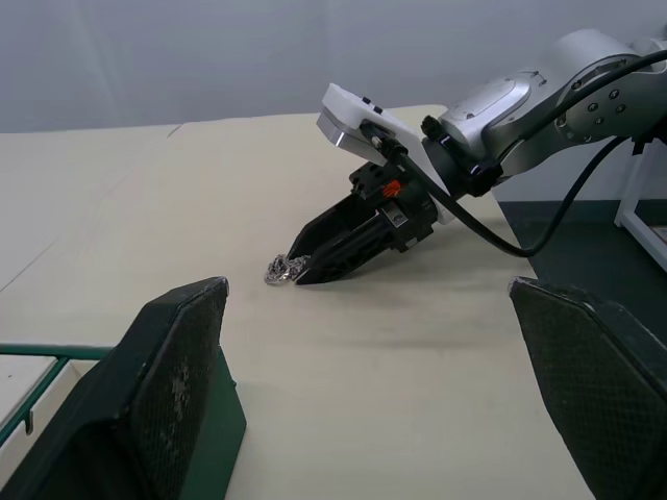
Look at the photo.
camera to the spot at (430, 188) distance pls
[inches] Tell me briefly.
The distance between the lens and the spot at (430, 188) is 9.0 inches.

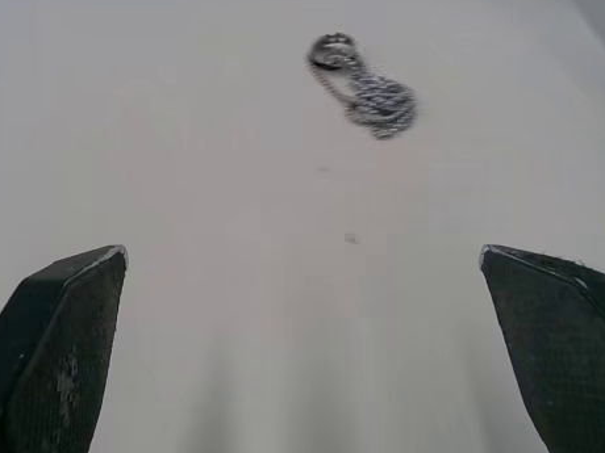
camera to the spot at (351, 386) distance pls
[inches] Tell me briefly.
The distance between the lens and the spot at (351, 386) is 6.1 inches.

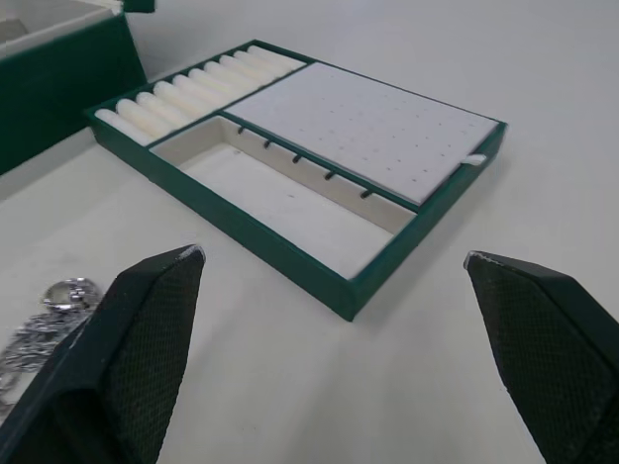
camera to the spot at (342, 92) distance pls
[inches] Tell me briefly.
The distance between the lens and the spot at (342, 92) is 10.0 inches.

